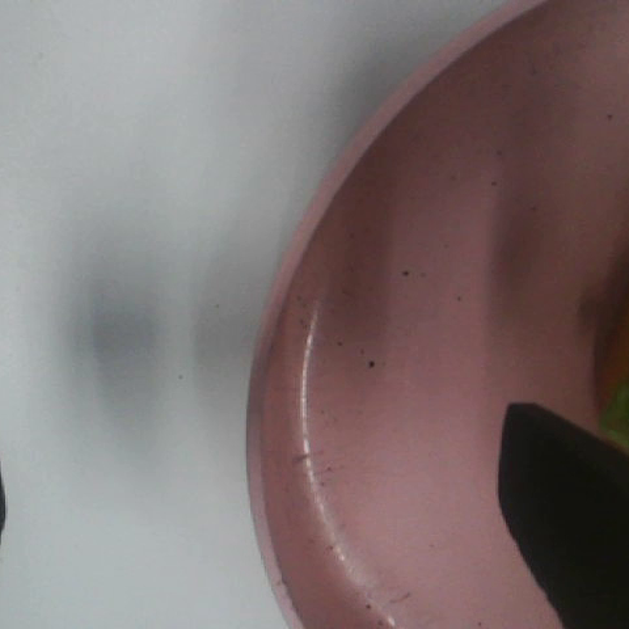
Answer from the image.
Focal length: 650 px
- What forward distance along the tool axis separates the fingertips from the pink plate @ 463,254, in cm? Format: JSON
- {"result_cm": 4.2}
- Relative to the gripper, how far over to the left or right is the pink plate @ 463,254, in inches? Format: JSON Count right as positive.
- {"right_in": 2.0}
